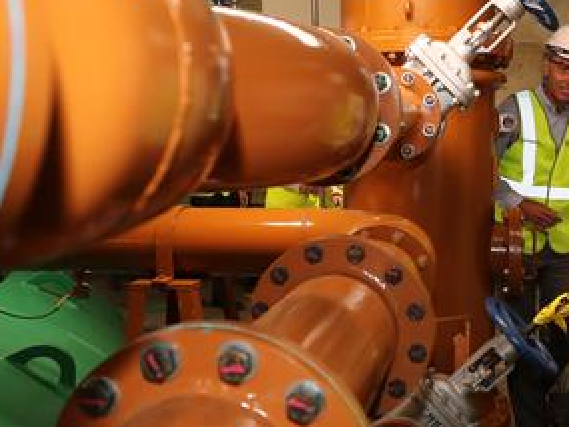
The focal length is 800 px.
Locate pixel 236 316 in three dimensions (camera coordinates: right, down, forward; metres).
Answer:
(-0.18, 0.39, 3.05)

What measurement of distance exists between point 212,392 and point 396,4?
1792 millimetres

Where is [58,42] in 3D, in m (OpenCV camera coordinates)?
(-0.09, -0.07, 0.33)

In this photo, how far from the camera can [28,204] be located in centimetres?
35

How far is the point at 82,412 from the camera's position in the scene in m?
0.67

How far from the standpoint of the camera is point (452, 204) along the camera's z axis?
2.39 meters

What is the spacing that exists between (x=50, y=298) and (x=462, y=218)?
133 centimetres

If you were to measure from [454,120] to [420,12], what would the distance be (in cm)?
33

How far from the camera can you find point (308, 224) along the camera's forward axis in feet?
6.32

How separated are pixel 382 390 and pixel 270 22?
2.59 feet

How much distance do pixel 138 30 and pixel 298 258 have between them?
2.96 feet

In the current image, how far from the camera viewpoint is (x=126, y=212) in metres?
0.41

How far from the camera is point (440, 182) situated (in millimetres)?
2361

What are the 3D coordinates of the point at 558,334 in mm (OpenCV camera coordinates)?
(1129, 498, 3235)

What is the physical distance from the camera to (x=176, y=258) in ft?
6.69

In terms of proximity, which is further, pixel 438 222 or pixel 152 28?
pixel 438 222

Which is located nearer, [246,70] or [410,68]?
[246,70]

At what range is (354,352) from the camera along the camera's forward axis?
95cm

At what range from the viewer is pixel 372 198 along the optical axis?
2.32 metres

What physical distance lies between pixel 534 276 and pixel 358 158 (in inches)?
90.6

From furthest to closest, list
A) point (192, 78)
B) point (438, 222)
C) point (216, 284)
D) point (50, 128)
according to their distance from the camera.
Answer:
point (216, 284) → point (438, 222) → point (192, 78) → point (50, 128)

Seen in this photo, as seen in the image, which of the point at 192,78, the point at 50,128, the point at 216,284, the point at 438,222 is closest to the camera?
the point at 50,128

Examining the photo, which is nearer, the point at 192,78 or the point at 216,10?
the point at 192,78
